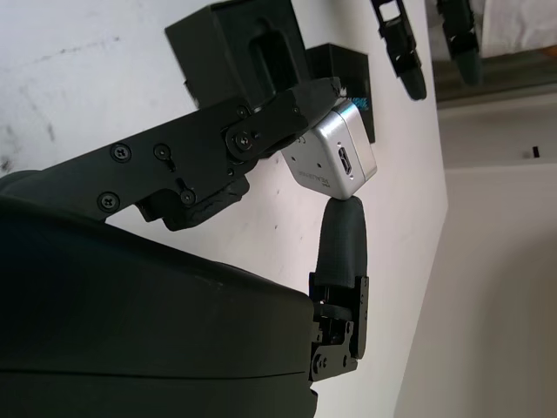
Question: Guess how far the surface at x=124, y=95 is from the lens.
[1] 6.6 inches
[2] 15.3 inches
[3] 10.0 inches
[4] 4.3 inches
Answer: 1

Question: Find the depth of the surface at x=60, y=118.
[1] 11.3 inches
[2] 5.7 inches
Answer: 2

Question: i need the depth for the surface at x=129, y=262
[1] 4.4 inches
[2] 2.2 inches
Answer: 2

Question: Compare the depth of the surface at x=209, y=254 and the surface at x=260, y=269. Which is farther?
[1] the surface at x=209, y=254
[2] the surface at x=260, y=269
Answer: 2

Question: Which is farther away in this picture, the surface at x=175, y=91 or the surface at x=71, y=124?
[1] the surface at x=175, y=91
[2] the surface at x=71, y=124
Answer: 1

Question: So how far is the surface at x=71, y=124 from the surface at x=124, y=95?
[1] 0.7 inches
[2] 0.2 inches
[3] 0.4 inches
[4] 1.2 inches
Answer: 4

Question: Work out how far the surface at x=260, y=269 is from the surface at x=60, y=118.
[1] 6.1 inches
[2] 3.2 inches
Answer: 1

